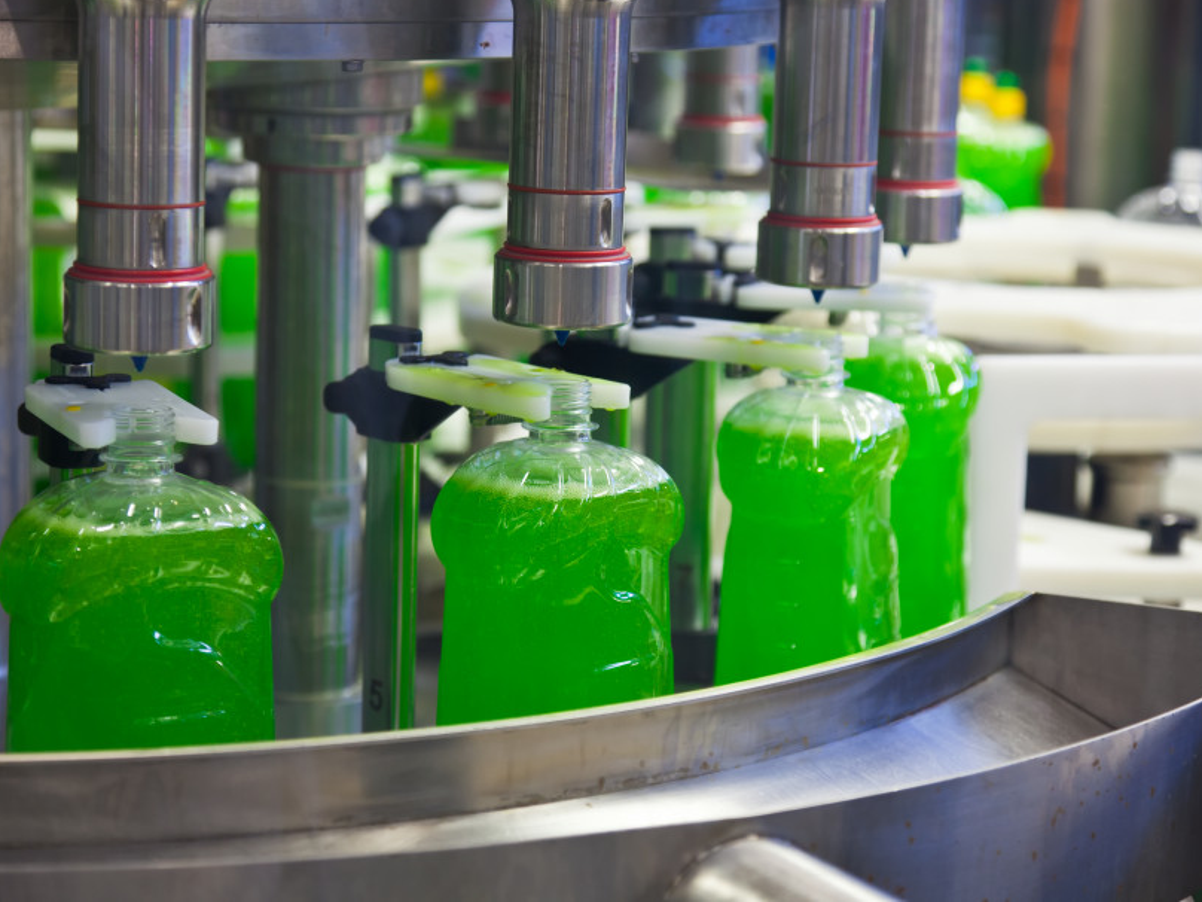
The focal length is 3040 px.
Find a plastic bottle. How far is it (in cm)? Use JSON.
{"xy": [808, 524], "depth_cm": 117.2}
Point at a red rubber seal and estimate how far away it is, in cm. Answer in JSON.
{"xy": [139, 274], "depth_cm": 98.7}
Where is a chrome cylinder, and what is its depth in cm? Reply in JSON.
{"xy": [313, 353], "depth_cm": 133.3}
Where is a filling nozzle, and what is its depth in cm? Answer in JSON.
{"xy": [720, 113], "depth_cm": 169.4}
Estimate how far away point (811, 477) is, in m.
1.164
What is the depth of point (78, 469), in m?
1.081
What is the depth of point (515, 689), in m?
1.078
